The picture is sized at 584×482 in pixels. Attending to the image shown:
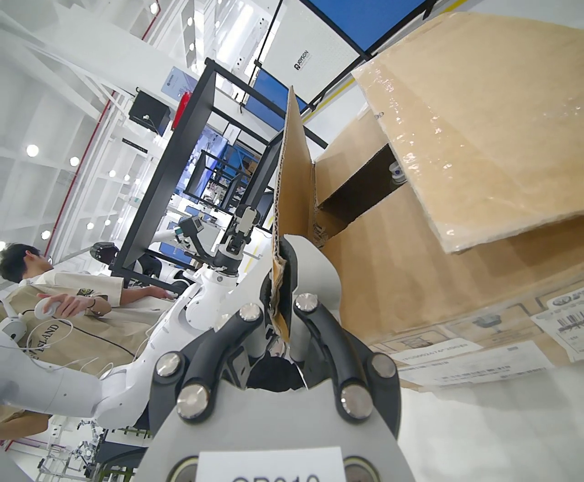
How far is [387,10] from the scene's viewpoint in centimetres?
173.6

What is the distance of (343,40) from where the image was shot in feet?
7.087

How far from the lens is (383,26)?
1.884m

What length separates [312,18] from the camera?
80.31 inches

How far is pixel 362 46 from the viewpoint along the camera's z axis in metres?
2.168

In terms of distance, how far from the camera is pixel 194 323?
46.8cm

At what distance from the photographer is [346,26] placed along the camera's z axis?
2.013 meters

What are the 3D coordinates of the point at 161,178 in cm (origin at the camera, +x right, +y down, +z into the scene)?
(-41.4, -21.7, 73.6)

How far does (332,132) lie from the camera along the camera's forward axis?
237.3cm

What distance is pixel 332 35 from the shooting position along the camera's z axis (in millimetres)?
2155

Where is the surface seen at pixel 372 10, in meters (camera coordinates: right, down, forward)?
(0.801, -2.103, 1.786)
